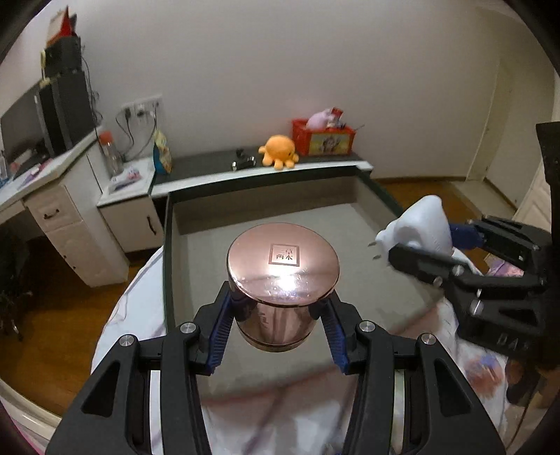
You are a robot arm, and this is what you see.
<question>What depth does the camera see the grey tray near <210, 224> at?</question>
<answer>~282 mm</answer>
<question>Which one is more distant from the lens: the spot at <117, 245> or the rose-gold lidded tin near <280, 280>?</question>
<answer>the spot at <117, 245></answer>
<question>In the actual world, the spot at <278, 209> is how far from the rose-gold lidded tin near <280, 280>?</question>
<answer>~225 mm</answer>
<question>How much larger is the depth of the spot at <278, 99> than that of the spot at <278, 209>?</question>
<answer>~766 mm</answer>
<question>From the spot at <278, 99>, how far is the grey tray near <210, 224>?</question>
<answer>~1089 mm</answer>
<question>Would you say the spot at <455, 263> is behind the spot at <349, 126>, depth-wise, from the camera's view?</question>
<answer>nope</answer>
